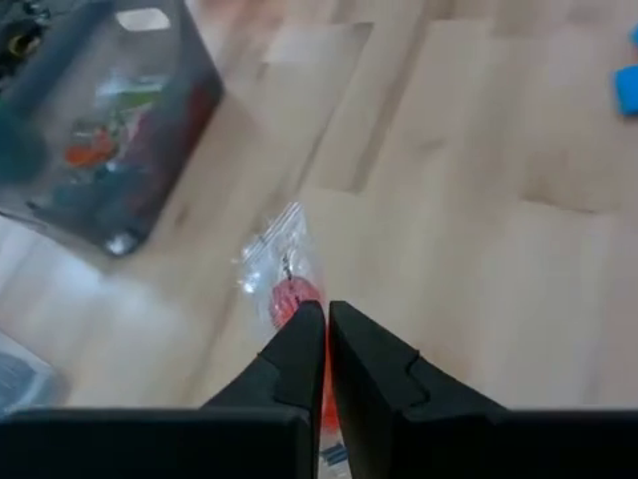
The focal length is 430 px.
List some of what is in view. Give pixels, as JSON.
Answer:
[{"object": "wrapper", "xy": [282, 272]}]

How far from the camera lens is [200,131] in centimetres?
34.3

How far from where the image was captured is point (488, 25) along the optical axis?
306mm

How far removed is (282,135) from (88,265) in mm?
179

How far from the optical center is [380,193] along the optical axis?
0.887ft

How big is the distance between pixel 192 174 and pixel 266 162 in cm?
6.4

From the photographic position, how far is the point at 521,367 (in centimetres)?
20.4

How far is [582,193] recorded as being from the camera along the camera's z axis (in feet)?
0.763

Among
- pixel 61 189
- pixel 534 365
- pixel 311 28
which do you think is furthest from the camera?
pixel 311 28

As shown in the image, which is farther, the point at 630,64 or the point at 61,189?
the point at 61,189

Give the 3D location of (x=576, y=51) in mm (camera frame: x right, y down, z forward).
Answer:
(156, -115, 274)

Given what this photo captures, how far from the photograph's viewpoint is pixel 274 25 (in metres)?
0.386

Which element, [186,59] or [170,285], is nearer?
[170,285]

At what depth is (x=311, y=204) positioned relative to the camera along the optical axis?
0.283 m

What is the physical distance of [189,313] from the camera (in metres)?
0.272

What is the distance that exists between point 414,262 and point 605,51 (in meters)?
0.173

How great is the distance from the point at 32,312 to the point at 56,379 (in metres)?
0.069

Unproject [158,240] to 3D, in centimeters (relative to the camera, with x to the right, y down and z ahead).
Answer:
(-11.8, 0.0, 30.9)
